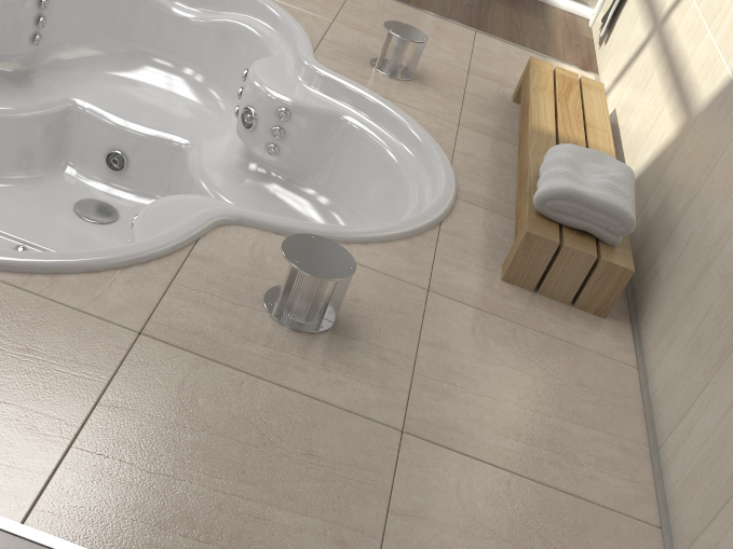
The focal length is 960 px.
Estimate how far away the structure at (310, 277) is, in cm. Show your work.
Edge pixels: (324, 237), (293, 329)
True size ~ 18.8 cm
Size in the image = sqrt((324 - 293)**2 + (329 - 237)**2) = 97 px
Depth = focal length * true size / size in the image = 960 * 18.8 / 97 = 186.1 cm
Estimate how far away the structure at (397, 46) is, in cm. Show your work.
Edge pixels: (408, 24), (392, 78)
True size ~ 18.0 cm
Size in the image = sqrt((408 - 392)**2 + (78 - 24)**2) = 56 px
Depth = focal length * true size / size in the image = 960 * 18.0 / 56 = 308.6 cm
